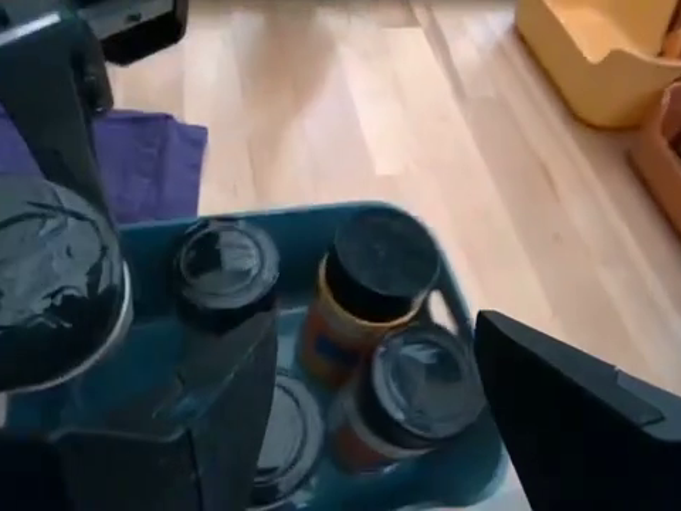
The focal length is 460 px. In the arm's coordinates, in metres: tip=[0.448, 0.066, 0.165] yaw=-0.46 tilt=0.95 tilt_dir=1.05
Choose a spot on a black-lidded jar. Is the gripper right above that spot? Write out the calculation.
Black-lidded jar: at (419, 391)
Where the gripper would land: (338, 439)
Error right in the picture ≈ 0.024 m
Error up in the picture ≈ 0.005 m
Picture right, in the arm's axes = (cos(yaw), sin(yaw)) = (cos(-0.46), sin(-0.46)) = (0.896, -0.444)
Picture up, in the arm's axes = (-sin(yaw), cos(yaw)) = (0.444, 0.896)
Move = error right * picture right + error up * picture up = 0.024 * (0.896, -0.444) + 0.005 * (0.444, 0.896) = (0.024, -0.006) m
Target = tip + move = (0.448, 0.066) + (0.024, -0.006) = (0.472, 0.060) m
Distance to move = sqrt(0.024^2 + (-0.006)^2) = 0.025 m
Lined up (within 0.02 m)? 0.025 >= 0.02, so no
